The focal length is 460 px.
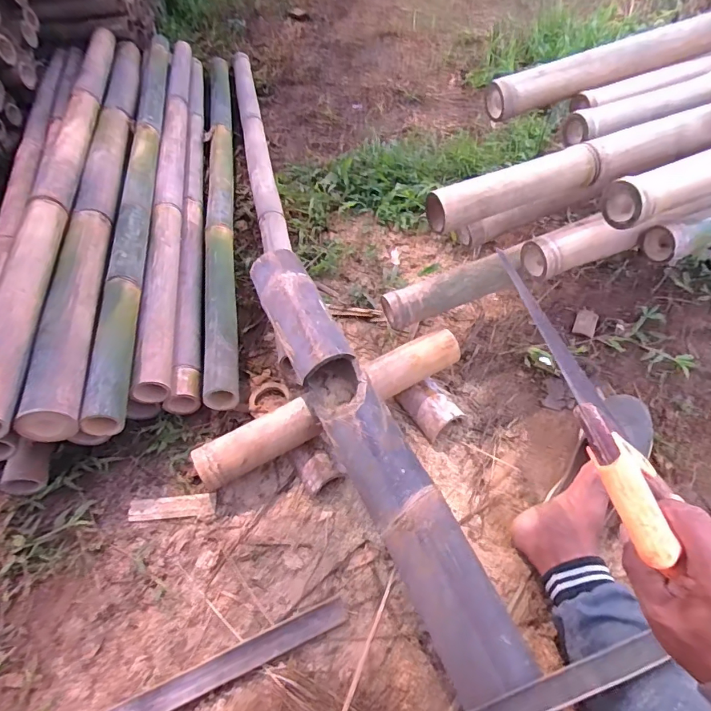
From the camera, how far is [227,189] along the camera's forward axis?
123.8 centimetres

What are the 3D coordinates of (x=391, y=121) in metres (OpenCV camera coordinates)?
(0.127, -0.823, 1.603)

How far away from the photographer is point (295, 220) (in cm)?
122.5

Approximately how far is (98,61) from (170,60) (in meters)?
0.281

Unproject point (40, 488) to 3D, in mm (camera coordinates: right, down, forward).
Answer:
(-519, 219, 752)

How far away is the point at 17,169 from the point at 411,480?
4.455 ft

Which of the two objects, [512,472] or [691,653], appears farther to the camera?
[512,472]

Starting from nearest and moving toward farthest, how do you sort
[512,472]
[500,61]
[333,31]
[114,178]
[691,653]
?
[691,653] < [512,472] < [114,178] < [500,61] < [333,31]

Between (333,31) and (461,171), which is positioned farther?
(333,31)

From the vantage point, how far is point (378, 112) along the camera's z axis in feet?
5.426

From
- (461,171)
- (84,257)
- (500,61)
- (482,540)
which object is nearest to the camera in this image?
(482,540)

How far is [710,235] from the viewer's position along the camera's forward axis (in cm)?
73.2

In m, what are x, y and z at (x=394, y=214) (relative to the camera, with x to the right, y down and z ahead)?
(0.109, -0.392, 1.268)

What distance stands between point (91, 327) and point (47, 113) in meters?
1.112

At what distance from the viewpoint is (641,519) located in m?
0.327

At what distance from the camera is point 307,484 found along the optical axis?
76.5 cm

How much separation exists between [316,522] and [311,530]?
0.016 metres

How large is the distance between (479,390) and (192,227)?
78.3 cm

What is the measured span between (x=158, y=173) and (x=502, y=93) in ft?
2.772

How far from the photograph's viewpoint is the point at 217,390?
79.0 centimetres

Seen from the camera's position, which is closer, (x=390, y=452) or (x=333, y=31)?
(x=390, y=452)

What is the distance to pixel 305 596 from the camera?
668 mm

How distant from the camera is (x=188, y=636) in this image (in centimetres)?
63.4
